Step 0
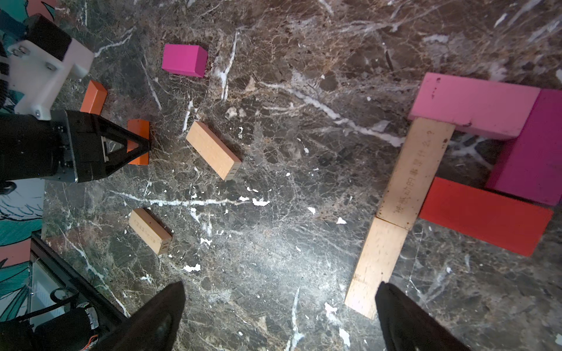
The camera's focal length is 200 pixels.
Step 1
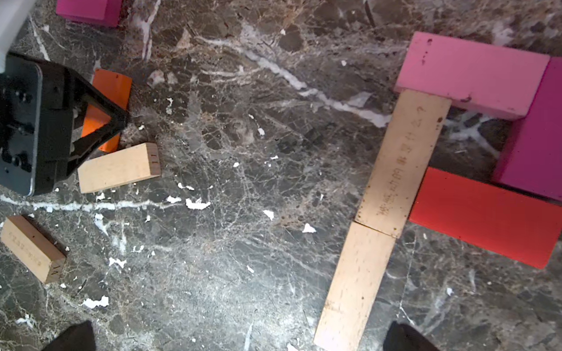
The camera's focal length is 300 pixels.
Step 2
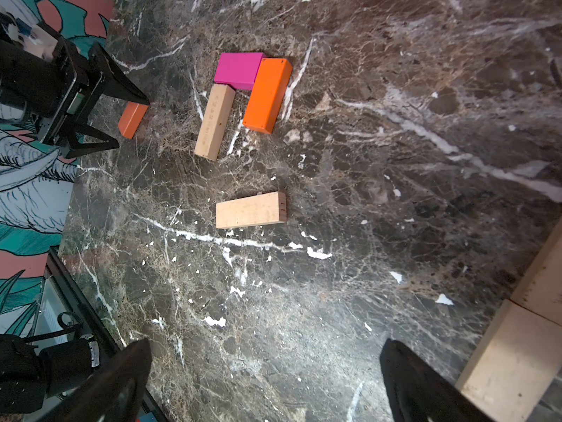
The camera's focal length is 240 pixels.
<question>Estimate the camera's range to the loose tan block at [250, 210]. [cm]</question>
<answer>22.0 cm</answer>
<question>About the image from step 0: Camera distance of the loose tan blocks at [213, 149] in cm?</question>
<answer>22.3 cm</answer>
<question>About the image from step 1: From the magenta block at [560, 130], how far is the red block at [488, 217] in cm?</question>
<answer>4.9 cm</answer>
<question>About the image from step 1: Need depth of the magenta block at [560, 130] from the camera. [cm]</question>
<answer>16.2 cm</answer>
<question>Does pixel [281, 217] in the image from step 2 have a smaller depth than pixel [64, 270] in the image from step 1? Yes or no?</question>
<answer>Yes</answer>
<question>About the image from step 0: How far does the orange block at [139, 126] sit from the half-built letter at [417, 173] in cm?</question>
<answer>33.4 cm</answer>
